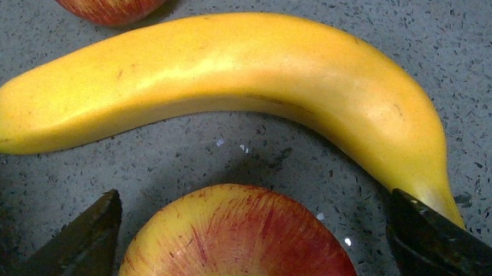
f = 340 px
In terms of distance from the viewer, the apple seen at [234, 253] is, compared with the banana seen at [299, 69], closer.
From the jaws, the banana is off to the right as seen in the photo.
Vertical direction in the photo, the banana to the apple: down.
